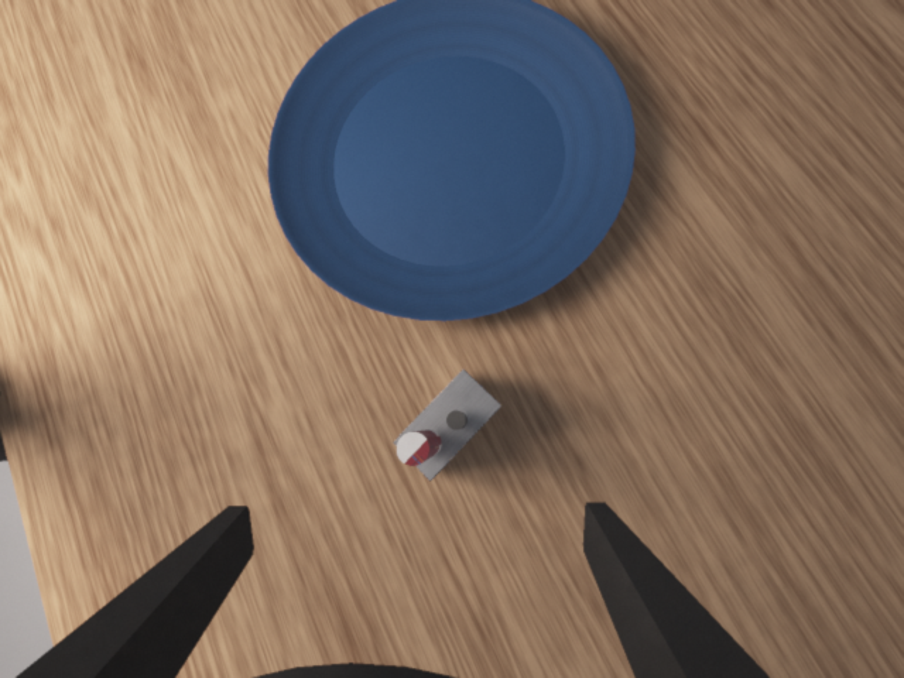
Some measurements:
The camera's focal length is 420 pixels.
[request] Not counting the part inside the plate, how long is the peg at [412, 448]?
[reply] 50 mm.
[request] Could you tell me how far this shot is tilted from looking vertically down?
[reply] 12 degrees.
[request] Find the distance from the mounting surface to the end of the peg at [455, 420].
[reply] 19 mm.
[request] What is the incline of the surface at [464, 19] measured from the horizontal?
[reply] 20 degrees.
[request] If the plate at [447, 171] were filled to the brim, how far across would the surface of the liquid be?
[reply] 272 mm.
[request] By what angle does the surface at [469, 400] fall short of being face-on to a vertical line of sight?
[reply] 0 degrees.
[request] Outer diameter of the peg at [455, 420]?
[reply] 11 mm.
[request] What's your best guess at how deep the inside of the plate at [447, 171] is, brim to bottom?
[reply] 17 mm.
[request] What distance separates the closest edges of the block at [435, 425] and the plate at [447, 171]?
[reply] 35 mm.
